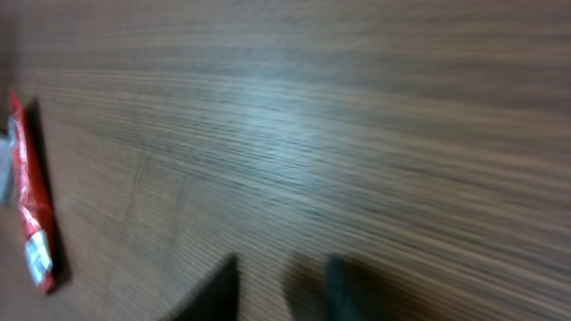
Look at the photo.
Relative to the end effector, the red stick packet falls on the left.
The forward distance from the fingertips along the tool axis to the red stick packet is 8.5 cm.
